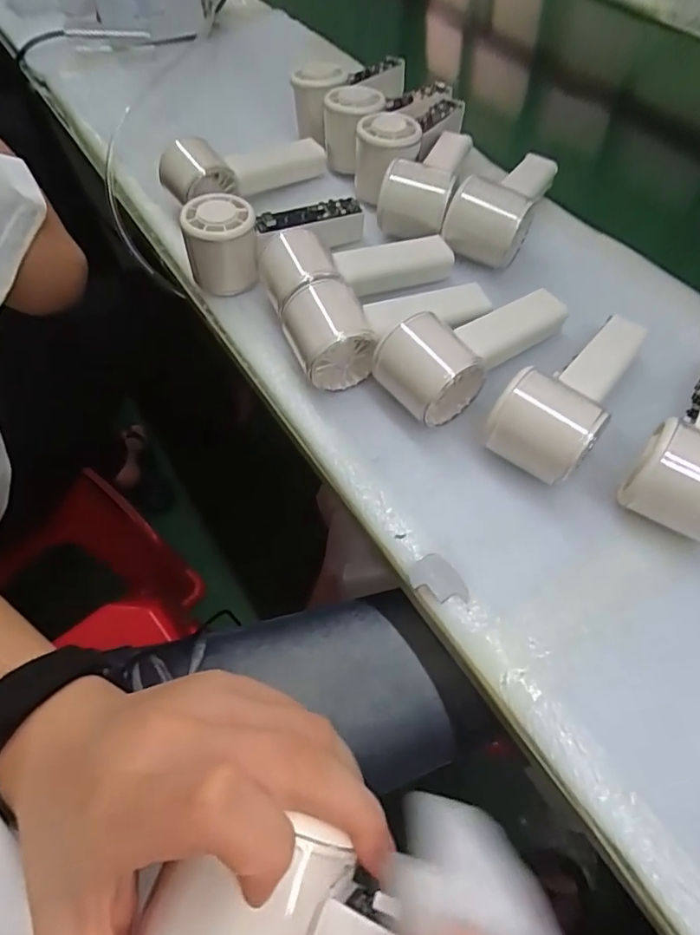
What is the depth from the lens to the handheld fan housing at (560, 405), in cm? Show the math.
Opposite edges: (614, 315), (520, 469)
Physical size parallel to the image plane ~ 11.7 cm
Size in pixels = sqrt((614 - 520)**2 + (469 - 315)**2) = 180 px
Focal length ~ 540 px
Depth = focal length * physical size / size in pixels = 540 * 11.7 / 180 = 35.1 cm
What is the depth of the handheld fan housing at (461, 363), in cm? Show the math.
Opposite edges: (405, 408), (545, 290)
Physical size parallel to the image plane ~ 12.7 cm
Size in pixels = sqrt((545 - 405)**2 + (408 - 290)**2) = 183 px
Depth = focal length * physical size / size in pixels = 540 * 12.7 / 183 = 37.5 cm
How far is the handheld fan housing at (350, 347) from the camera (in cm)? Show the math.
Opposite edges: (306, 377), (475, 283)
Physical size parallel to the image plane ~ 13.9 cm
Size in pixels = sqrt((475 - 306)**2 + (377 - 283)**2) = 193 px
Depth = focal length * physical size / size in pixels = 540 * 13.9 / 193 = 38.9 cm
